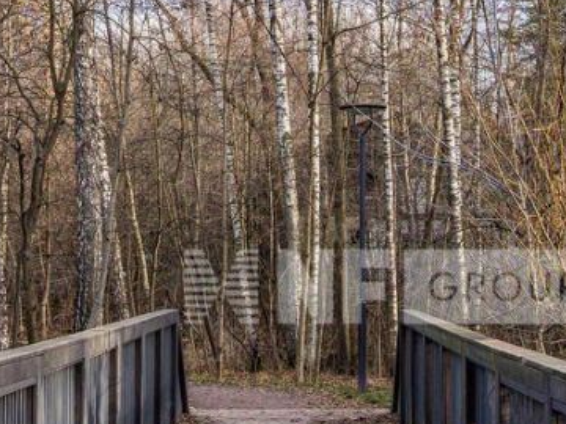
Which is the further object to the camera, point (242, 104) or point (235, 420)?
point (242, 104)

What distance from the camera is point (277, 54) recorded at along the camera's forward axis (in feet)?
69.0

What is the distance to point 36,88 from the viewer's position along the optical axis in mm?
20016

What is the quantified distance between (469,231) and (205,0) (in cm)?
736

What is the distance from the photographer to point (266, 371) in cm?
2358

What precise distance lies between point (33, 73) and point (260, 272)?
6.16 meters

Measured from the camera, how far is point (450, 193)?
70.7 feet

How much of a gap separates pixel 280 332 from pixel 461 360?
64.7 feet

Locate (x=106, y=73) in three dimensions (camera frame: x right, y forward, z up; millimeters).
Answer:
(-3769, 29000, 3004)

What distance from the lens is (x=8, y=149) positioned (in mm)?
24933

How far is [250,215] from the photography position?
2972 centimetres

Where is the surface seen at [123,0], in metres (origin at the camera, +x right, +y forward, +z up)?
(-2.97, 25.15, 3.97)

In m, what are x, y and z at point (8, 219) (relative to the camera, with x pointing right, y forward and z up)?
(-5.70, 28.68, -0.12)

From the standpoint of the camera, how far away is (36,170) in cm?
1772

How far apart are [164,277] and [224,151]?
559cm

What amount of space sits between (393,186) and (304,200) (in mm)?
6792

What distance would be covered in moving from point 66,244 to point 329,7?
37.1 ft

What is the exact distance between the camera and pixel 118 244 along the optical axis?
2701 centimetres

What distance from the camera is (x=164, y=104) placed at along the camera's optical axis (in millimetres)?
28866
